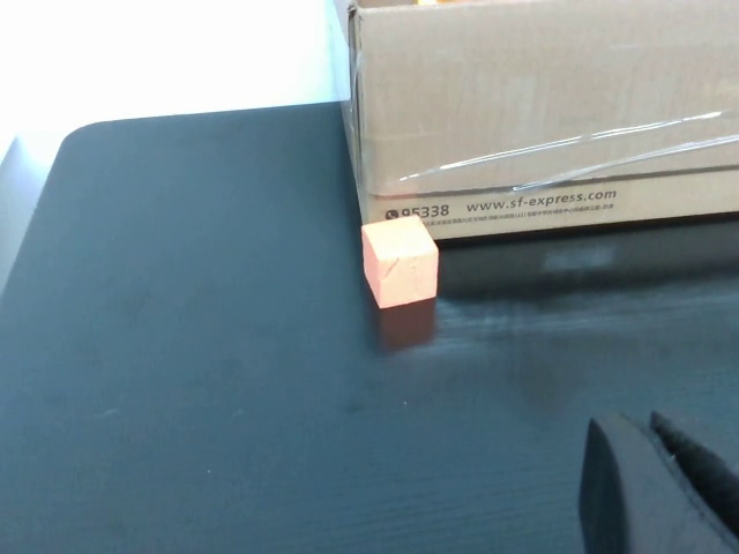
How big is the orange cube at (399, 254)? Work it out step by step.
Actual size ~ 5.0 cm
Opposite edges: (393, 220), (409, 303)
Size in pixels = sqrt((409 - 393)**2 + (303 - 220)**2) = 85 px
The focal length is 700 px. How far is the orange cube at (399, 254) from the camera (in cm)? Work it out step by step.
Depth = focal length * actual size / size in pixels = 700 * 5.0 / 85 = 41.2 cm
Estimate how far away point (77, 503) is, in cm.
31.5
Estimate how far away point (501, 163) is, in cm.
40.2
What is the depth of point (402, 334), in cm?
38.6
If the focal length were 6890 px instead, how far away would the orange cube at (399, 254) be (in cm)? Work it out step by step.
Depth = focal length * actual size / size in pixels = 6890 * 5.0 / 85 = 405.3 cm
